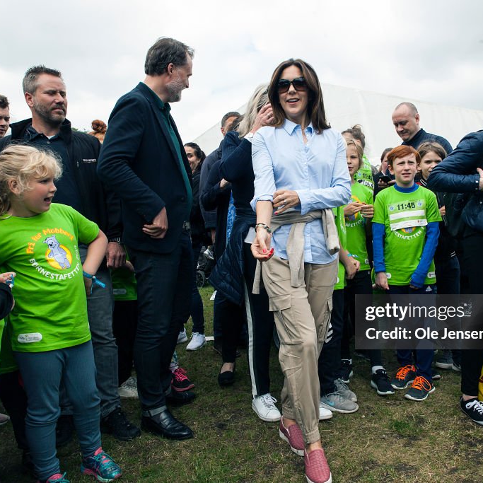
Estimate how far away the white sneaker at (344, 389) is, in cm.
353.9
